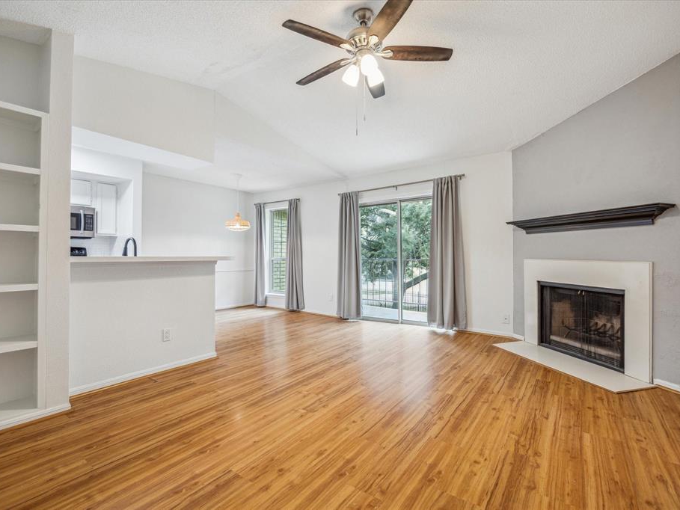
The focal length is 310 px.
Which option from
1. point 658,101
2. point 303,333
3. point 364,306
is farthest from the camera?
point 364,306

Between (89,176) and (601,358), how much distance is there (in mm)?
6751

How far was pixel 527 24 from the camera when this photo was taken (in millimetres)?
2430

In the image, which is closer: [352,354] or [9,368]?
[9,368]

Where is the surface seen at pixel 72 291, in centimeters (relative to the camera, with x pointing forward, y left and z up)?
(252, 219, -30)

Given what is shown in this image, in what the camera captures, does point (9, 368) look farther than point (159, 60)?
No

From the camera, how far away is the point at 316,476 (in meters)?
1.61

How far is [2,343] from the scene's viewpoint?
2120 millimetres

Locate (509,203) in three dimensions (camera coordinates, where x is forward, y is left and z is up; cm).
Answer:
(437, -238, 73)

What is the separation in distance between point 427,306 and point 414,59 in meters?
3.67

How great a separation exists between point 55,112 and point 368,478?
325 centimetres

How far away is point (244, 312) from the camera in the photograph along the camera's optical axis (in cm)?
654

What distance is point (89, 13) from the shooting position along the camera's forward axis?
2.26 metres

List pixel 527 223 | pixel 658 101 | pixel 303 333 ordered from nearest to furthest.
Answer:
pixel 658 101, pixel 527 223, pixel 303 333

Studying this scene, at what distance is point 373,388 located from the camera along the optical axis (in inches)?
107

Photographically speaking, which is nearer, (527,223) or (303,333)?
(527,223)

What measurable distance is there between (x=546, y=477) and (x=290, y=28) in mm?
3028

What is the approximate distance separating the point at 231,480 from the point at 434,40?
347 cm

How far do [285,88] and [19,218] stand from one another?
274 cm

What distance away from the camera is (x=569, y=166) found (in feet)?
11.7

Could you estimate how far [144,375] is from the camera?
294cm

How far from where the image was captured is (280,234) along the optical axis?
7.39 m

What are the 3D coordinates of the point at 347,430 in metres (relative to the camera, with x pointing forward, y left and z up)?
(2.05, -0.05, -1.16)
